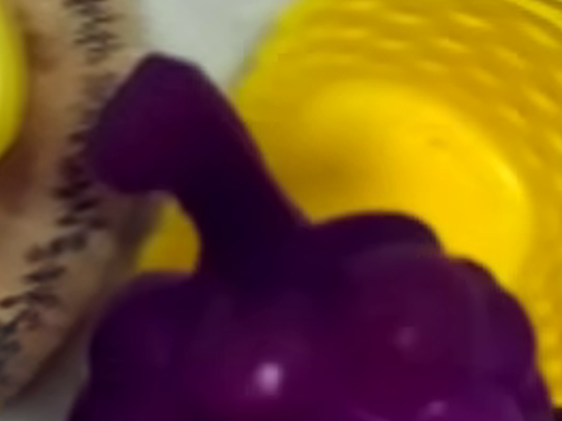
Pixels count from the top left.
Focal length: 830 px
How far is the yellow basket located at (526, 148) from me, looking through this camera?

It's 14 in away.

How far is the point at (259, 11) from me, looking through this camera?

It's 15 in away.

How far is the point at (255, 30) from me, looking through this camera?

It's 15 in away.

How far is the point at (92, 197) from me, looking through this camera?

It's 13 in away.

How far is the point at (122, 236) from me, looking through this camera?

It's 13 in away.

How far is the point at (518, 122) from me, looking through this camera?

It's 14 in away.

